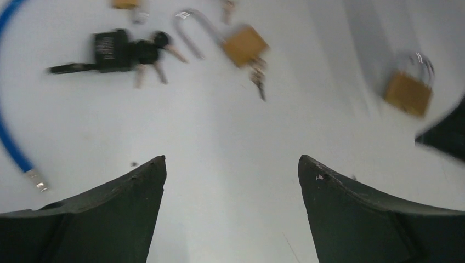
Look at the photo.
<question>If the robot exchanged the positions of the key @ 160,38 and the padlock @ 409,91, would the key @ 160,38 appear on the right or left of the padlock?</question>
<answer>right</answer>
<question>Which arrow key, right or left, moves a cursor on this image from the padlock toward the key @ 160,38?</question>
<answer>left</answer>
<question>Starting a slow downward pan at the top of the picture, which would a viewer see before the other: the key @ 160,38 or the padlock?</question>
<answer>the key</answer>
